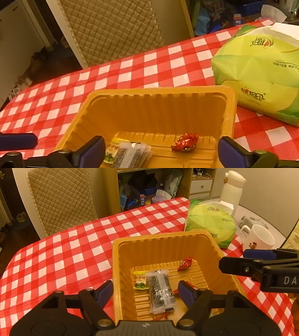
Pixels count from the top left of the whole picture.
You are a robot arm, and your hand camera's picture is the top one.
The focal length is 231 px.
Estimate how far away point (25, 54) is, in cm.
250.9
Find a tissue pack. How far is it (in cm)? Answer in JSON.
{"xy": [267, 72], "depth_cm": 25.3}
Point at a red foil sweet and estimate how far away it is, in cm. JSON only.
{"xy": [186, 142], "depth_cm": 28.1}
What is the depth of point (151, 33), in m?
1.09
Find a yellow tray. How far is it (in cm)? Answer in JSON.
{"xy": [159, 101], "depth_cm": 30.3}
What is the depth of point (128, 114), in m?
0.33
